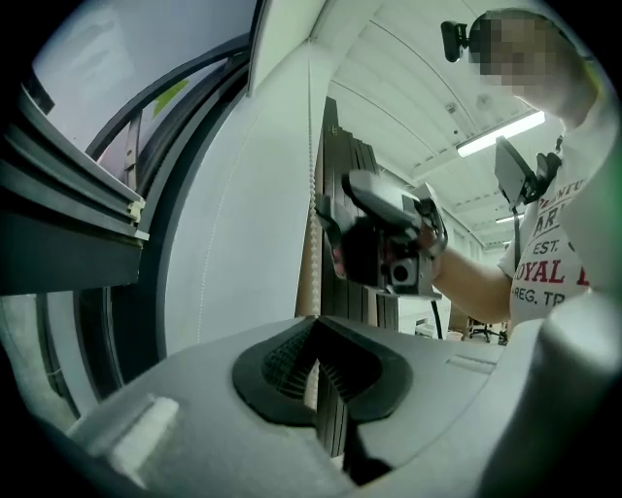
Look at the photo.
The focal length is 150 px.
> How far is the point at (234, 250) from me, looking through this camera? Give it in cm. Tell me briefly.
Looks like 24.8 cm.
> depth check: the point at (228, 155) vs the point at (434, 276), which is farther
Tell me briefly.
Farther: the point at (228, 155)
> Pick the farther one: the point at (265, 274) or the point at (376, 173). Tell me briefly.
The point at (376, 173) sits farther back.
